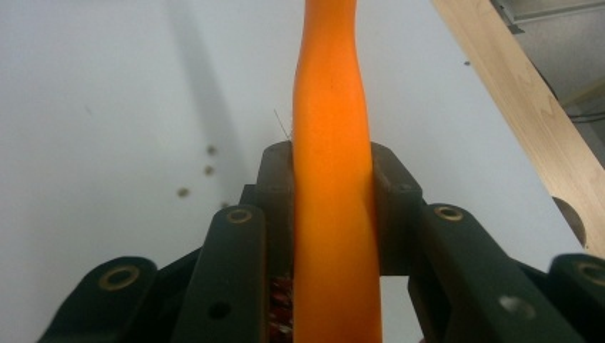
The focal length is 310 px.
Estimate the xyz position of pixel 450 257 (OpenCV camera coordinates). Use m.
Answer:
(0.029, 0.017, 0.060)

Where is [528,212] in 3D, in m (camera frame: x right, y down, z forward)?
(0.169, 0.030, 0.228)

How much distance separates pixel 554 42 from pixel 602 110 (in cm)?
42.2

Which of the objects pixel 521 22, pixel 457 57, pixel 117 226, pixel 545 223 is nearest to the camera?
pixel 117 226

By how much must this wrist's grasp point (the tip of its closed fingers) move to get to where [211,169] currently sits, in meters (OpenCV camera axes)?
(-0.063, -0.010, 0.075)

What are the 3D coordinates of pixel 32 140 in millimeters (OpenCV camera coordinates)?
(-150, -18, 172)

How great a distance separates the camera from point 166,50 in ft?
0.682

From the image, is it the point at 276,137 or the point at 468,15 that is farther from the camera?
the point at 468,15

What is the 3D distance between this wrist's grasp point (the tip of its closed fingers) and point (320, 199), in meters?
0.029

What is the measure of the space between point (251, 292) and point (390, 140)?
189mm

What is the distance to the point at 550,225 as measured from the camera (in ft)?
0.750

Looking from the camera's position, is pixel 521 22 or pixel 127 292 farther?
pixel 521 22

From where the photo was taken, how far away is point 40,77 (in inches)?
7.25

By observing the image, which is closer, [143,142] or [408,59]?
[143,142]

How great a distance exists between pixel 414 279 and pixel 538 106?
0.986ft

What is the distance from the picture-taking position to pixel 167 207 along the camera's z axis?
175mm

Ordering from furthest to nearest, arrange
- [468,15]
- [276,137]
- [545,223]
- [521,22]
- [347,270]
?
[521,22] → [468,15] → [545,223] → [276,137] → [347,270]

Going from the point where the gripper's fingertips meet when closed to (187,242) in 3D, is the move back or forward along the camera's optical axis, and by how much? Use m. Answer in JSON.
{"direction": "forward", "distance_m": 0.058}

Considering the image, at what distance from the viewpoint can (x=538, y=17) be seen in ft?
4.820

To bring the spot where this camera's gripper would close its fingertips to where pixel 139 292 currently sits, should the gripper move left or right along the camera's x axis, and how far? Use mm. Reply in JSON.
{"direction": "left", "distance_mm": 39}

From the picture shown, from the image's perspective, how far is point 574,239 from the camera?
0.753 ft

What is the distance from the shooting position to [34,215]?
0.160 m

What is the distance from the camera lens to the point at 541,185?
9.42 inches

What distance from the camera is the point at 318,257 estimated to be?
0.265 feet

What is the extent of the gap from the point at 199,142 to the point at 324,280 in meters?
0.140

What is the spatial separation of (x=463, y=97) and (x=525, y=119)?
7.3 centimetres

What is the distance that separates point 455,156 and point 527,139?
8.5cm
